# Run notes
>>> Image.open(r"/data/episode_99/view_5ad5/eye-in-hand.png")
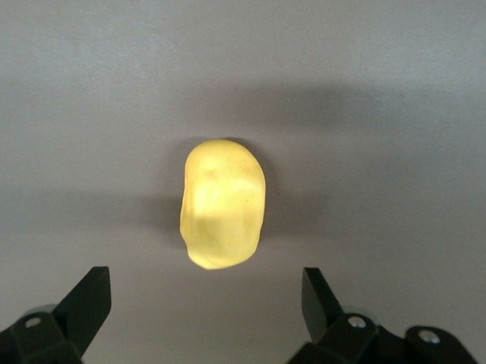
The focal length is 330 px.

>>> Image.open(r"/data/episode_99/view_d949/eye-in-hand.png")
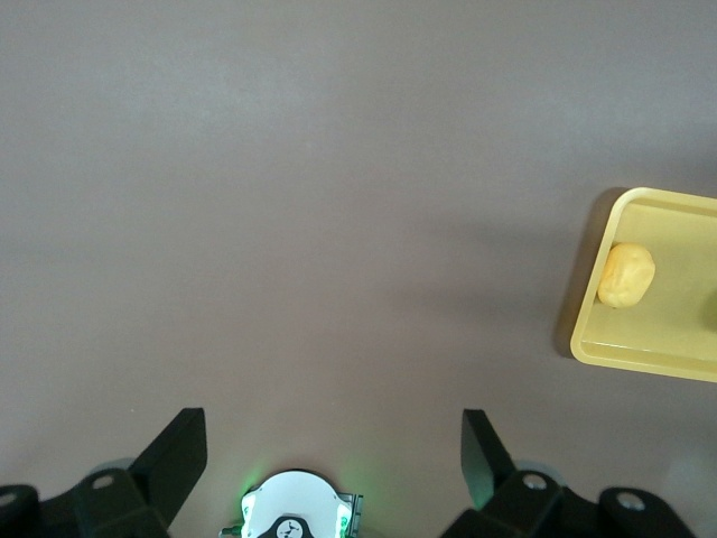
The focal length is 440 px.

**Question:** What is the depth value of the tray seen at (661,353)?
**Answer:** About 26.3 inches

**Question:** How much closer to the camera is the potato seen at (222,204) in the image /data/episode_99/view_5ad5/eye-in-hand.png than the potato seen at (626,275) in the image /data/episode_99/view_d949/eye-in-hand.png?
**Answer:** 15.3 inches

